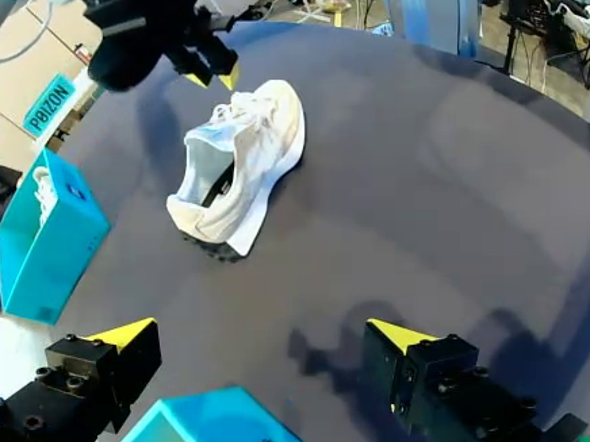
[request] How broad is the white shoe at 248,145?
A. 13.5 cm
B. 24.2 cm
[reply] A.
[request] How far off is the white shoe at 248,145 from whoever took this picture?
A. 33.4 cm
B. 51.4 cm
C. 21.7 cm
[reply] A.
